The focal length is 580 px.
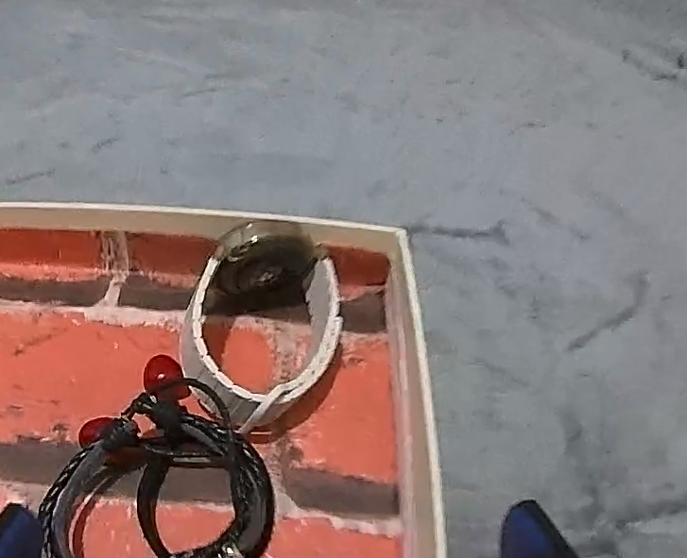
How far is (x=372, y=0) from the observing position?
1.778 ft

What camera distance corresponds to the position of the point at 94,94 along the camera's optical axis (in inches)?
13.88

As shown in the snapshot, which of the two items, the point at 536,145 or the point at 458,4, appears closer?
the point at 536,145

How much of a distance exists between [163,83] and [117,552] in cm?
30.9

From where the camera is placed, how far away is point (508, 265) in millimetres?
283

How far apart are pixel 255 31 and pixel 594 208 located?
0.294m

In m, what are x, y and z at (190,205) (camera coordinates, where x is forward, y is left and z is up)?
(0.281, 0.074, 0.037)

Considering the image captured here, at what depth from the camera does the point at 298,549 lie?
0.552 ft

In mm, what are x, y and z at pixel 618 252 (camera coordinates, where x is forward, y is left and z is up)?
(306, -156, 18)

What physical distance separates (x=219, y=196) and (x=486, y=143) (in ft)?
0.585

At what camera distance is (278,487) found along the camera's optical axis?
0.183 m

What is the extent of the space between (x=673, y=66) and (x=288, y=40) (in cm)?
41.1

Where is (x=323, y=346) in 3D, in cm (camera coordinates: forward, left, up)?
(20.4, 0.7, -2.3)

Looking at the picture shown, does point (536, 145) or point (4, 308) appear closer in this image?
point (4, 308)

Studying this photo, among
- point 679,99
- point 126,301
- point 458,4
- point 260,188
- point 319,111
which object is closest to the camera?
point 126,301

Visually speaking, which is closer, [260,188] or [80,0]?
[260,188]

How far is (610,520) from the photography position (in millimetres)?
191

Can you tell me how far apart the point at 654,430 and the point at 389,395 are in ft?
0.398

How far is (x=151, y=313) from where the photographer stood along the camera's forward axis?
22.9cm

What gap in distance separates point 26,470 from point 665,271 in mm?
329

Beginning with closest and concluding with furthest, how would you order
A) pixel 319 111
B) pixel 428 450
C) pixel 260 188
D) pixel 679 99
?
pixel 428 450 → pixel 260 188 → pixel 319 111 → pixel 679 99

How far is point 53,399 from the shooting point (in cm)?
19.3

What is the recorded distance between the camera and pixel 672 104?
46.7cm
